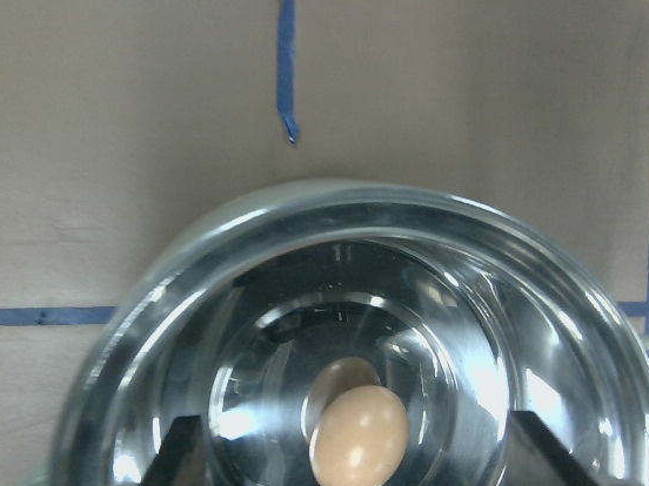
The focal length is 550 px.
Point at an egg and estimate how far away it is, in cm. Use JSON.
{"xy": [359, 440], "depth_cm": 26.1}
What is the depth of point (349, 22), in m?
0.32
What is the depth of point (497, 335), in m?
0.27
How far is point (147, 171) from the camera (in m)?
0.31
